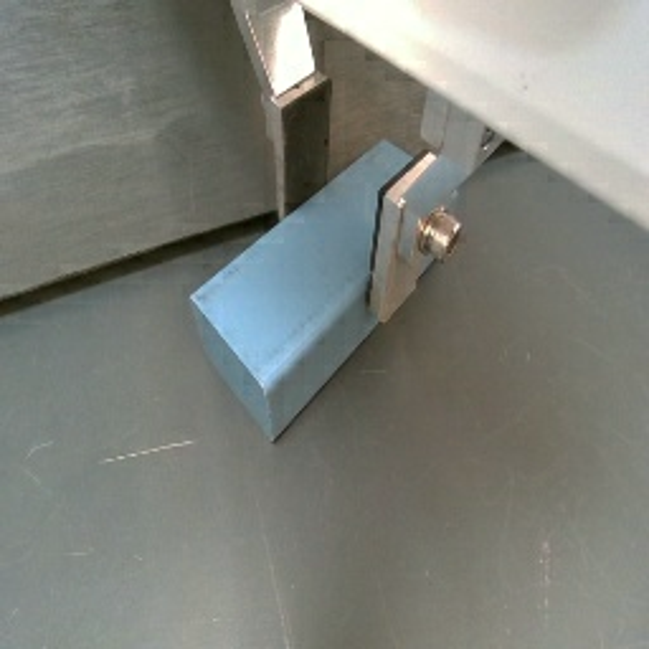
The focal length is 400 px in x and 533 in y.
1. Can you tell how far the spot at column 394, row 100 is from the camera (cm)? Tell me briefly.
Somewhere near 18.7cm.
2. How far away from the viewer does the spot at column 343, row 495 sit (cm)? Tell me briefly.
Estimated at 12.4cm.
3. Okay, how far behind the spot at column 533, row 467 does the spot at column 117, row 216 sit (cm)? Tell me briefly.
About 3.8cm.
